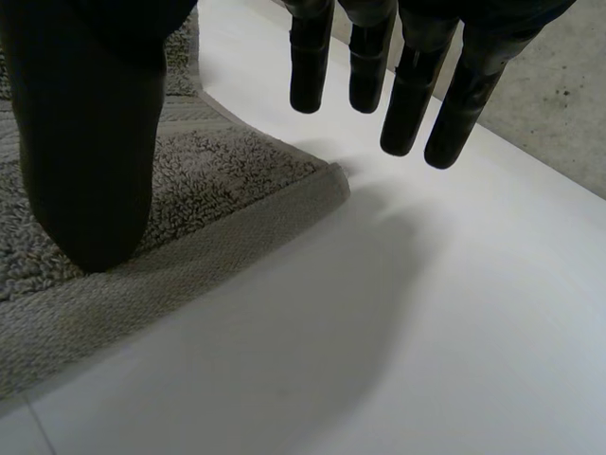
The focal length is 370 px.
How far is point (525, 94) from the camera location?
0.462m

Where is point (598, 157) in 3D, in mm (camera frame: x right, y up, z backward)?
(350, 78, -433)

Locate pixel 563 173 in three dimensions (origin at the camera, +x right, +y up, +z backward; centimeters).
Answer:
(32.6, 6.2, -45.5)

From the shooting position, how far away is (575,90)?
0.431m

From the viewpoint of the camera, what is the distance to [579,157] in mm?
443

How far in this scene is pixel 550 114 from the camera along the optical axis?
1.482 feet

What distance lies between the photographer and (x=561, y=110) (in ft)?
1.454

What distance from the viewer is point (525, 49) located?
0.450m

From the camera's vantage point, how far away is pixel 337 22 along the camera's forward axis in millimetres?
590

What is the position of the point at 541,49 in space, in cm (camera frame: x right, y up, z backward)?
(28.9, 20.9, -44.1)

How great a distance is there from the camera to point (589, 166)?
43.9cm

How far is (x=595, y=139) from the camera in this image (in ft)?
1.411
